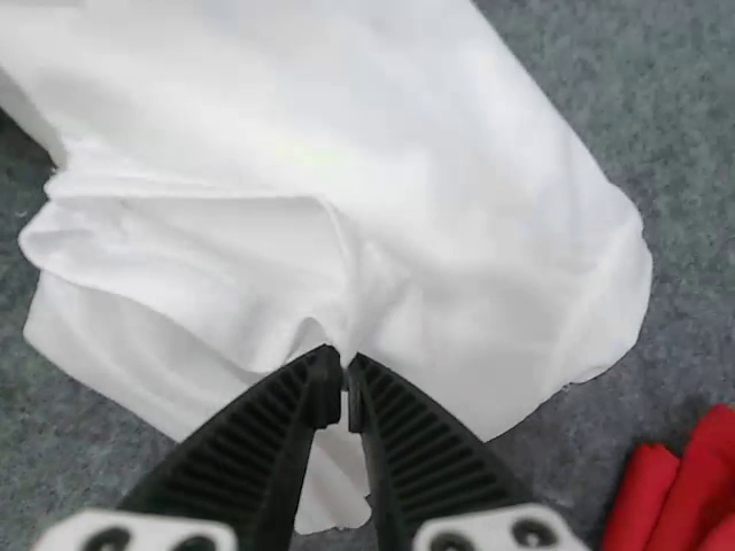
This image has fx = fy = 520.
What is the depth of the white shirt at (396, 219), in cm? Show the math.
Physical size ≈ 19.1 cm
Opposite edges: (32, 219), (640, 219)
Size in pixels = 640 - 32 = 608 px
Distance = focal length × physical size / size in pixels = 520 × 19.1 / 608 = 16.3 cm
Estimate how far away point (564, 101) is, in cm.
20.4
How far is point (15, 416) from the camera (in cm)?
14.4
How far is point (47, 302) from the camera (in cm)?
13.8
